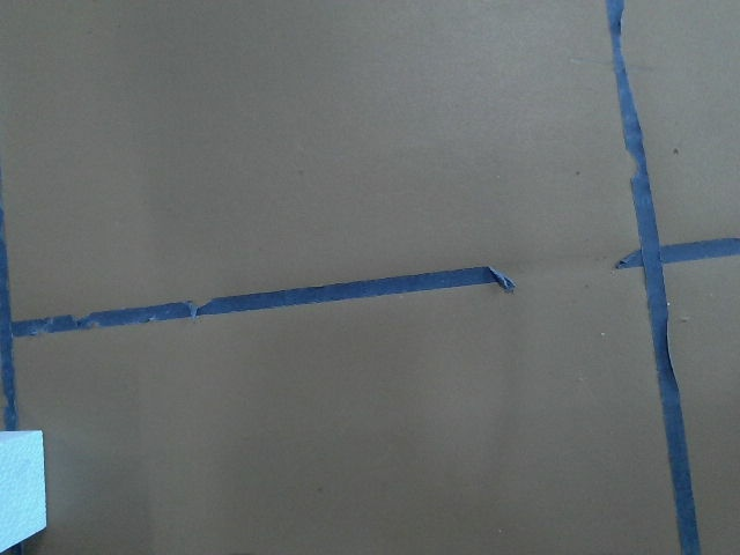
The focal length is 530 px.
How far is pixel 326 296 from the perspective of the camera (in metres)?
0.318

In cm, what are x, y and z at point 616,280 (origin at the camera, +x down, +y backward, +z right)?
(0.3, -30.0, 13.8)

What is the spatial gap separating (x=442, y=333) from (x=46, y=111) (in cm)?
28.9

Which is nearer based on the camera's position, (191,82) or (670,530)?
(670,530)

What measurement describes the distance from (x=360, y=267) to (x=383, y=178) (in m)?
0.055

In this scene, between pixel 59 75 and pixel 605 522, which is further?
pixel 59 75

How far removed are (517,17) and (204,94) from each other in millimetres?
195

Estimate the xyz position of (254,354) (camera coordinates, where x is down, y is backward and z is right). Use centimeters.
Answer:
(4.7, -32.0, -7.0)

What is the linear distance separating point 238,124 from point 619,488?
0.305 metres

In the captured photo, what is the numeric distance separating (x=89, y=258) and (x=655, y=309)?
0.338m

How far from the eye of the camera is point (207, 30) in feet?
1.102

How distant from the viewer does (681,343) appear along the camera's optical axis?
29.4 centimetres

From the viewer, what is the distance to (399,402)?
30.9 centimetres

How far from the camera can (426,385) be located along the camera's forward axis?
308mm

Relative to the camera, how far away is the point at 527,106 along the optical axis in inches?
12.24

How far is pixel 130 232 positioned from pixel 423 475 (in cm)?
23.1

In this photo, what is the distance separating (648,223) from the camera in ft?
0.983

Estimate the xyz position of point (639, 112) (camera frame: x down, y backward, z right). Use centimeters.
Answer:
(-9.3, -30.4, 15.3)

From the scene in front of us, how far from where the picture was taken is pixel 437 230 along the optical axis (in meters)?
0.313

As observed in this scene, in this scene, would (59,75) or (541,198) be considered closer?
(541,198)

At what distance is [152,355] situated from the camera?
32.7 cm
